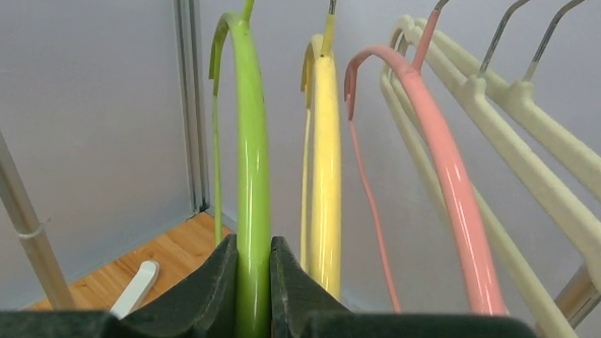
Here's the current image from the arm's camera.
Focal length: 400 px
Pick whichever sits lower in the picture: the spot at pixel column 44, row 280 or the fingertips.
the spot at pixel column 44, row 280
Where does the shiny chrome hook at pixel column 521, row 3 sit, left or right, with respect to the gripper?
right
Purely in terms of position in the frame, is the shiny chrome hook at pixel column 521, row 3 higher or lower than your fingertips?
higher
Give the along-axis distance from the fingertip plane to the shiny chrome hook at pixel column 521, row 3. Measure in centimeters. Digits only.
27.8
